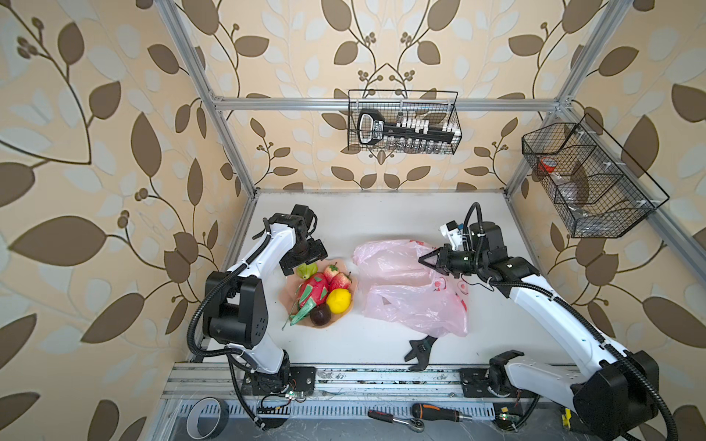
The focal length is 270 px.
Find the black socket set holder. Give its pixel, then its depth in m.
(373, 129), 0.855 m
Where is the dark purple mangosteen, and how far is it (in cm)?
(320, 315), 78.4 cm
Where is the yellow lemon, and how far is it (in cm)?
(338, 301), 82.6 cm
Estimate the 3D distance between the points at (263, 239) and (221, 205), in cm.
57.6
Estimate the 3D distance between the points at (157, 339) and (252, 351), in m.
0.40
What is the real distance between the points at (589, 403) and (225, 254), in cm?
112.7
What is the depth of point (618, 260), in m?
0.74
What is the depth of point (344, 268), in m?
0.92
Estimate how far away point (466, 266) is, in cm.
66.0
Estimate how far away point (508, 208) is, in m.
1.17
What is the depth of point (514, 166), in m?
1.16
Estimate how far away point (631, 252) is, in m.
0.71
